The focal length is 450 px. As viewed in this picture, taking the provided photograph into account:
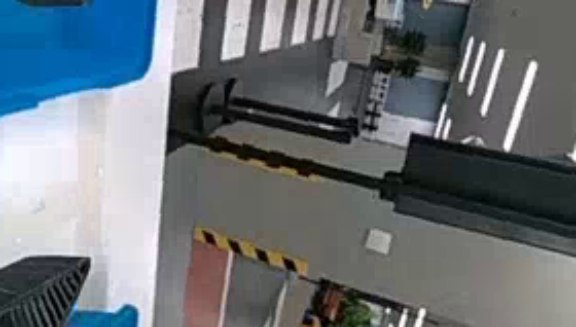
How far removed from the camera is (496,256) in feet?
8.17

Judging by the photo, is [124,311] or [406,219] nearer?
[124,311]

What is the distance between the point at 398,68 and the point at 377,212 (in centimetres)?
937.1

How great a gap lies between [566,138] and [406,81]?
726.8cm

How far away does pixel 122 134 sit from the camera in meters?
0.58

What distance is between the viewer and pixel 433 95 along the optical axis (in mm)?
11389

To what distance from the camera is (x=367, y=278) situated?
2716mm

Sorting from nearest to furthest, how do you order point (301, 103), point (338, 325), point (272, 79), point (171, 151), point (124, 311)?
point (124, 311) → point (171, 151) → point (272, 79) → point (301, 103) → point (338, 325)

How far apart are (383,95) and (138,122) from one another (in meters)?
11.41

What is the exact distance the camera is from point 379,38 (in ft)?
27.62

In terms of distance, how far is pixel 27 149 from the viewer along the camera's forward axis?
42.7cm

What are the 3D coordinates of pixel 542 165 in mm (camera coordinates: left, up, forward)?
(-920, -3, 1700)

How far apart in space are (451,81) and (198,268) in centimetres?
956.4

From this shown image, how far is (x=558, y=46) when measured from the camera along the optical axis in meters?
5.13

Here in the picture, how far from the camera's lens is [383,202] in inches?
101.08

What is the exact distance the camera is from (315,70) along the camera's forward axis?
564.4 cm

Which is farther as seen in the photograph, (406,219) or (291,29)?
(291,29)

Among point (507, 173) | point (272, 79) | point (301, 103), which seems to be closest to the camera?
point (507, 173)

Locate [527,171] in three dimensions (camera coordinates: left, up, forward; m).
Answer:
(-0.868, -0.026, 1.700)

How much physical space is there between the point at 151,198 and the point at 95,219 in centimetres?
13.9

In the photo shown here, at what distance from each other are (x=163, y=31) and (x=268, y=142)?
2203mm

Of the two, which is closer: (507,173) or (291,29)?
(507,173)

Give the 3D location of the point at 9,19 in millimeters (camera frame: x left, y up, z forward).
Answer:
(251, 129, 370)
